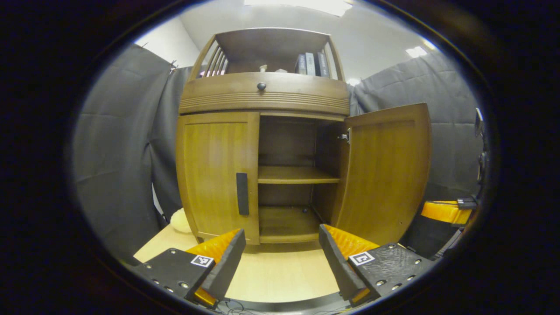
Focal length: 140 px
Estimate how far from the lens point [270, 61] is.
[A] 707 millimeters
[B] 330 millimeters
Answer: [A] 707 millimeters
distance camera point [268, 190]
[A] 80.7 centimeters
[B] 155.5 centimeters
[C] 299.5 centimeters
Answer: [A] 80.7 centimeters
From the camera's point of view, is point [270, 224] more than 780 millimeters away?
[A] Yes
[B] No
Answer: [B] No
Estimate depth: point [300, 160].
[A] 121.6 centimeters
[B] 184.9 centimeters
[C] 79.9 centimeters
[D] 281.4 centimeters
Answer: [C] 79.9 centimeters
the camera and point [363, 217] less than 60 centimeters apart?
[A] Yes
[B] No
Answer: [A] Yes
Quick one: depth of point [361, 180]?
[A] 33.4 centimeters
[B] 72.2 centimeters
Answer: [A] 33.4 centimeters
